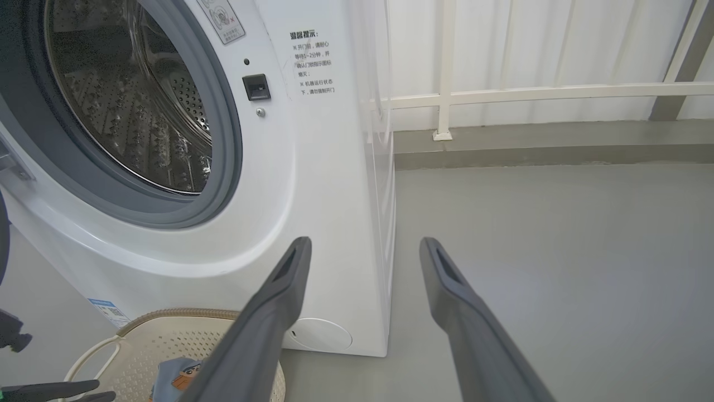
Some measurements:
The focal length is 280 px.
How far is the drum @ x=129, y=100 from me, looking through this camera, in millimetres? 517 mm
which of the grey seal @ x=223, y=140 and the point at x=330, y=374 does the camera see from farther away The point at x=330, y=374
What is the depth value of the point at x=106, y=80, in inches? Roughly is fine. 19 in
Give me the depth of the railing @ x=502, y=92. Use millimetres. 917 mm
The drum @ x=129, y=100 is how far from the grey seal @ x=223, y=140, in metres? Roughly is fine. 0.41 m
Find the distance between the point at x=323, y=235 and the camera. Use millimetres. 307 mm
